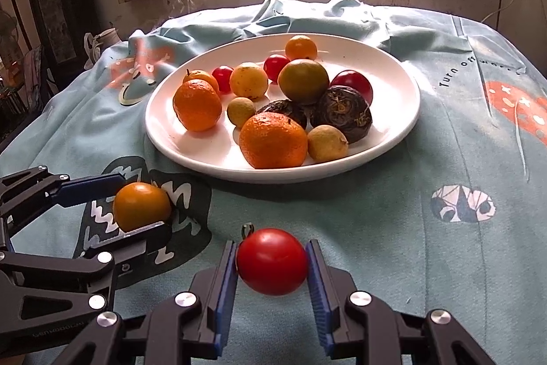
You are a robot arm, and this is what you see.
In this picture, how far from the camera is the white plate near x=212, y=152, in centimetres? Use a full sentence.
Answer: In this image, the depth of the white plate near x=212, y=152 is roughly 21 cm.
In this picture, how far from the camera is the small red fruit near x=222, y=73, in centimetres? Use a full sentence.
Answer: In this image, the depth of the small red fruit near x=222, y=73 is roughly 26 cm.
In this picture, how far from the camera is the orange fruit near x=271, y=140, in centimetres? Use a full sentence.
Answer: In this image, the depth of the orange fruit near x=271, y=140 is roughly 16 cm.
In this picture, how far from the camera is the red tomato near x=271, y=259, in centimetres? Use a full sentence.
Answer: In this image, the depth of the red tomato near x=271, y=259 is roughly 11 cm.
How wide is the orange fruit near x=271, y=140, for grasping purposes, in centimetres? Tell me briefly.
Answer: Measured across, the orange fruit near x=271, y=140 comes to 4 cm.
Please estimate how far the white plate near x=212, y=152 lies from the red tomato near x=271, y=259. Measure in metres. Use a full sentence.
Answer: The distance of the white plate near x=212, y=152 from the red tomato near x=271, y=259 is about 0.13 m.
